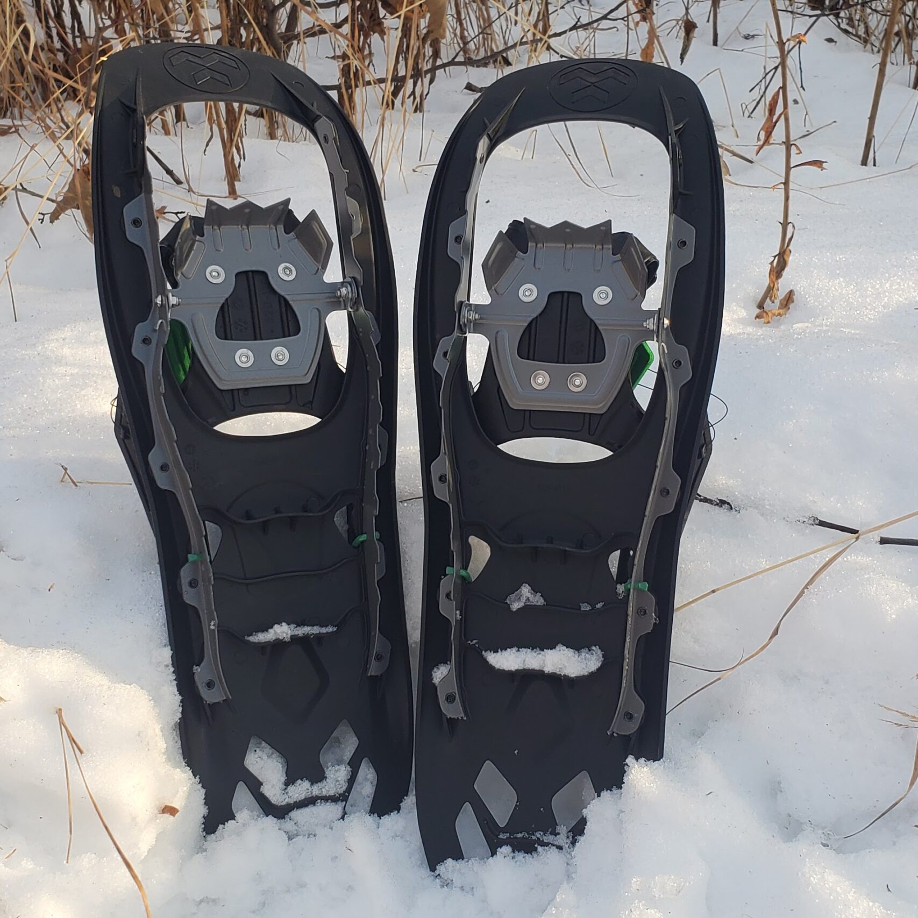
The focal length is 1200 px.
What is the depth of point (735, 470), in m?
0.975
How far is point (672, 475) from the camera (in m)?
0.855
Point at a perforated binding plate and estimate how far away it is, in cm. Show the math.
Location: (566, 273)
Opposite edges: (544, 407), (583, 227)
Span in the image = sqrt((583 - 544)^2 + (407 - 227)^2) = 184 px
True span: about 13.3 cm
Distance from the camera = focal length * true span / span in the image = 1200 * 13.3 / 184 = 86.7 cm
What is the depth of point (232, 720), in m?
0.846
